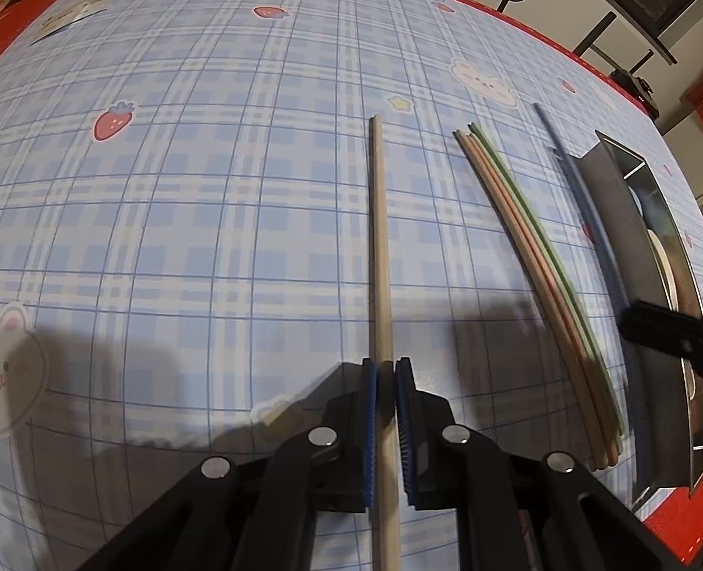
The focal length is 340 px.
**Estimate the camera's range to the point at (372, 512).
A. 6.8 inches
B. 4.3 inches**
B. 4.3 inches

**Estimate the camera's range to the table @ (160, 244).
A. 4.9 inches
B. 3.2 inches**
A. 4.9 inches

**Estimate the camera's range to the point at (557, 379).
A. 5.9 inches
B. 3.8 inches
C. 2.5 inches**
A. 5.9 inches

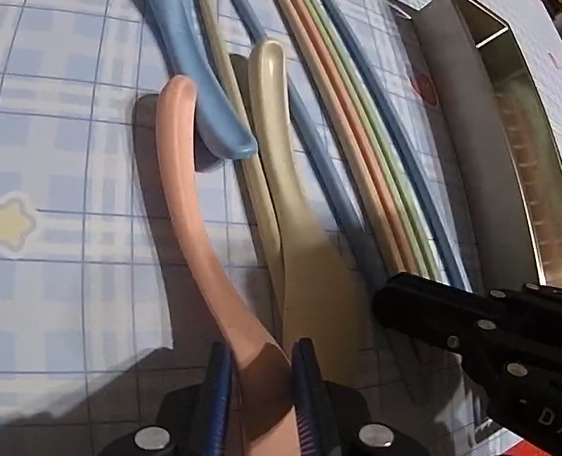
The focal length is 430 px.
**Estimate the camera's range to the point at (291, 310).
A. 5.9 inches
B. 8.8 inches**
A. 5.9 inches

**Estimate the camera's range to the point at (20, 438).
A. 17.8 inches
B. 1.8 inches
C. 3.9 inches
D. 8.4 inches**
C. 3.9 inches

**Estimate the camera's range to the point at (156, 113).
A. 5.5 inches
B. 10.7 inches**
A. 5.5 inches

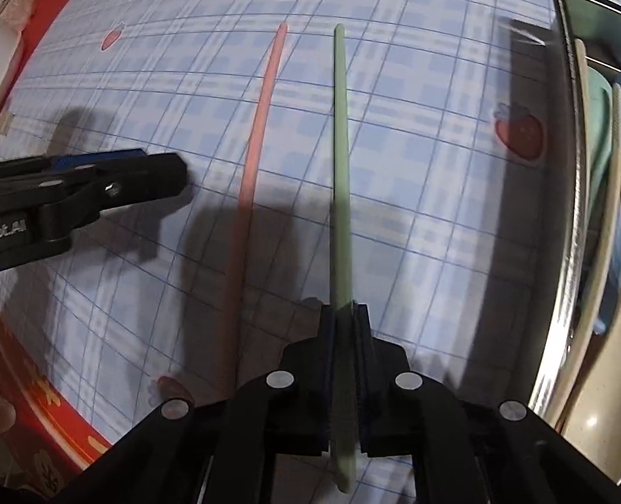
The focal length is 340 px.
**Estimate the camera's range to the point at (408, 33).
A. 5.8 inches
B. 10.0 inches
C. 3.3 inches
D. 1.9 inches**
A. 5.8 inches

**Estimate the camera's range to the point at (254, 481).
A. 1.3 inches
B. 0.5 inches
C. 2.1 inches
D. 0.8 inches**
C. 2.1 inches

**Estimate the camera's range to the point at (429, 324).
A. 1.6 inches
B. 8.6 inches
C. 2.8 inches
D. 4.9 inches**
D. 4.9 inches

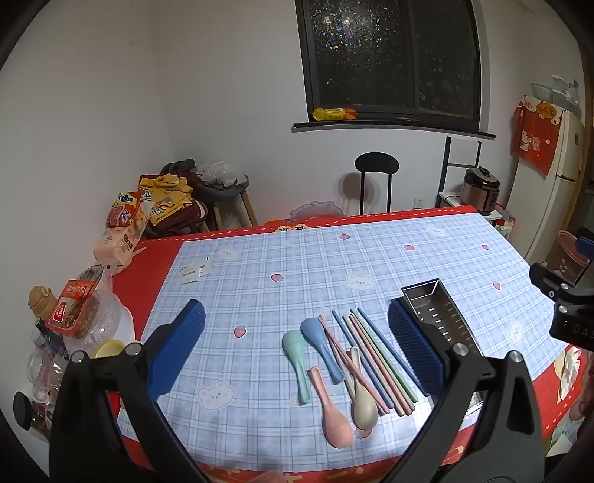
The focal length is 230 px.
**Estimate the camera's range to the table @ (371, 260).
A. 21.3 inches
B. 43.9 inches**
A. 21.3 inches

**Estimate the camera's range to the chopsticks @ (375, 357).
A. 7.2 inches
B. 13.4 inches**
B. 13.4 inches

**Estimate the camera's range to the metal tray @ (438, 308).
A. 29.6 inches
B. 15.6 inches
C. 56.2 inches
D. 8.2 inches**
B. 15.6 inches

